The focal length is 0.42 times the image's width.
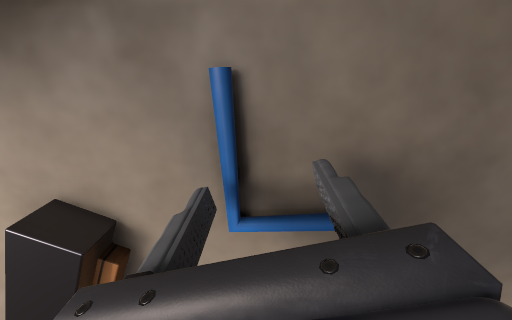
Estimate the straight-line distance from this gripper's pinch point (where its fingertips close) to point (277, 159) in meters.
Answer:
0.041

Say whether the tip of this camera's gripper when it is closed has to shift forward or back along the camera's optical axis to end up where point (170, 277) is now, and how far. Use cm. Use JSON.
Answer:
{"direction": "back", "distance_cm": 8.8}

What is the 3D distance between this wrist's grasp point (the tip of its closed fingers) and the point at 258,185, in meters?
0.043

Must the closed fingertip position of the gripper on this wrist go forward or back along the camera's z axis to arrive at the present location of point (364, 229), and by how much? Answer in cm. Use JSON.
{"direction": "back", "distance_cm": 7.5}

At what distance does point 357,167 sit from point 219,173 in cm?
11.7

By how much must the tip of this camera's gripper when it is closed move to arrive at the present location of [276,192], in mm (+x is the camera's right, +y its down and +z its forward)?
(14, 11, 45)

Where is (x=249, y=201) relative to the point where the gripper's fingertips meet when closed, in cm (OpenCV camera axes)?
(-1.0, 1.9, 5.0)

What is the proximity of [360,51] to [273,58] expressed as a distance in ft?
0.198

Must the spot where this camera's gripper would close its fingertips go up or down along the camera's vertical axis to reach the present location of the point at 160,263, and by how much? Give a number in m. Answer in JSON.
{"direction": "down", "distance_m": 0.025}

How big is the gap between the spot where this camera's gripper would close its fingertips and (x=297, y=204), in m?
0.063

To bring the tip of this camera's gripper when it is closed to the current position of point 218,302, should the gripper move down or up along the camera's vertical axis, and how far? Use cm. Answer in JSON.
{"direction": "down", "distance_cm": 1.7}

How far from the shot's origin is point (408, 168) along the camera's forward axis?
187mm

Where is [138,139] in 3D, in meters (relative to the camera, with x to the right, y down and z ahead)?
(-0.098, -0.017, 0.186)

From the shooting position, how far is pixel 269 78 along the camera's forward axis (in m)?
0.165

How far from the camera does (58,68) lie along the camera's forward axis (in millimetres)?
168

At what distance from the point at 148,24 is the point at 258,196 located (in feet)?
0.510

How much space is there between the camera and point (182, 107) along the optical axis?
17.5cm

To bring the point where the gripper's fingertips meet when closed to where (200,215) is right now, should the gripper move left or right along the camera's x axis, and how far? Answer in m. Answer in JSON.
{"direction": "left", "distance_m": 0.037}

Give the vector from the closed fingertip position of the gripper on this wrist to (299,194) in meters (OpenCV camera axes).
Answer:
(0.035, 0.012, 0.045)

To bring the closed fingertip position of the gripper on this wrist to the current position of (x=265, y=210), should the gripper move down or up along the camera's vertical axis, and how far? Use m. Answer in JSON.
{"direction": "down", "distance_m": 0.028}
